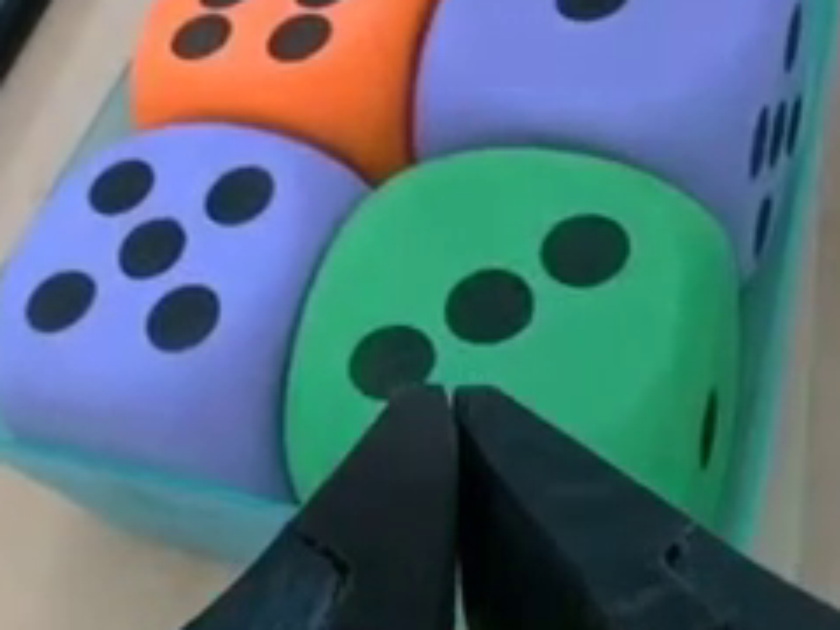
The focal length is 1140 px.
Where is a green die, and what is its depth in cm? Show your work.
Pixel: (523, 271)
Edge pixels: (302, 314), (735, 344)
Span in the image = sqrt((735 - 302)^2 + (344 - 314)^2) = 434 px
Physical span: about 8.4 cm
Distance from the camera = focal length * physical span / span in the image = 1140 * 8.4 / 434 = 22.1 cm
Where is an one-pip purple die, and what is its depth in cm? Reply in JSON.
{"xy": [617, 36], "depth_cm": 24.9}
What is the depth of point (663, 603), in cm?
6.4
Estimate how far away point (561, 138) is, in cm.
24.4
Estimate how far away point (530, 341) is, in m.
0.207
